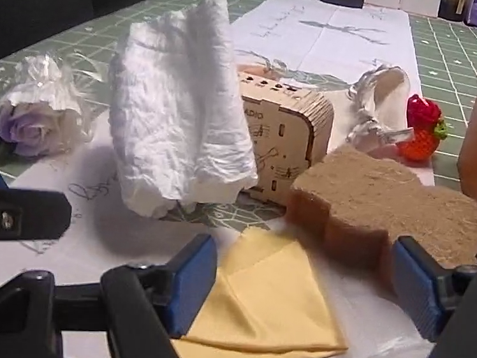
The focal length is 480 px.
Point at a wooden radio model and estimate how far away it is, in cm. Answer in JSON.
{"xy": [286, 130], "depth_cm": 28.4}
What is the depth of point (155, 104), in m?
0.255
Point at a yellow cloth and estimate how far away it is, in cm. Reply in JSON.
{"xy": [263, 295], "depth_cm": 23.4}
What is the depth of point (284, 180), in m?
0.294
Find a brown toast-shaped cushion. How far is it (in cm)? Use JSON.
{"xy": [395, 207], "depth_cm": 26.4}
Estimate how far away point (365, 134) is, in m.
0.343
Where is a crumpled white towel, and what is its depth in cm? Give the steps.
Location: (180, 109)
Opposite edges: (109, 117), (241, 93)
Span in pixels = sqrt((241 - 109)^2 + (117 - 93)^2) = 134 px
Actual span: about 7.7 cm
Depth = focal length * actual span / span in pixels = 480 * 7.7 / 134 = 27.6 cm
